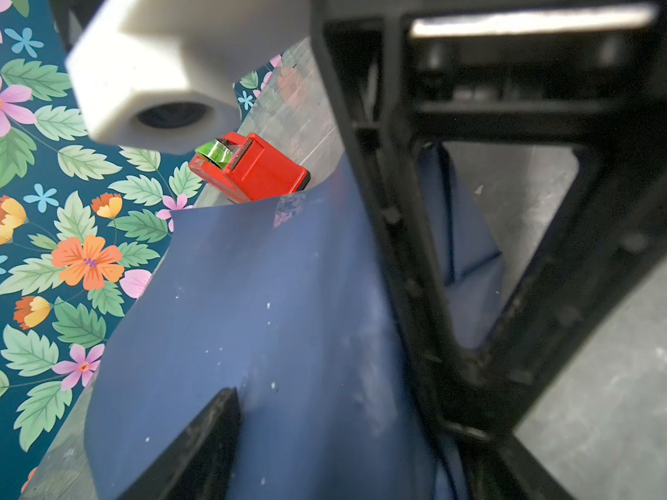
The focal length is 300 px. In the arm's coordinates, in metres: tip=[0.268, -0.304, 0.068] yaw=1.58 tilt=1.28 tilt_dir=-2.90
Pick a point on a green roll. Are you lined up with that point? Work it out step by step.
Green roll: at (214, 152)
Where the gripper would land if it went straight down: (345, 408)
Offset right in the image ≈ -0.158 m
Offset up in the image ≈ 0.249 m
Image right, in the arm's axes = (cos(yaw), sin(yaw)) = (cos(1.58), sin(1.58)) = (-0.009, 1.000)
Image up, in the arm's axes = (-sin(yaw), cos(yaw)) = (-1.000, -0.009)
Move = offset right × image right + offset up × image up = -0.158 × (-0.009, 1.000) + 0.249 × (-1.000, -0.009) = (-0.248, -0.160) m
Goal = tip + move = (0.268, -0.304) + (-0.248, -0.160) = (0.020, -0.464) m
Length of the move = √((-0.248)² + (-0.160)²) = 0.295 m
Lined up (within 0.02 m)? 0.295 ≥ 0.02, so no
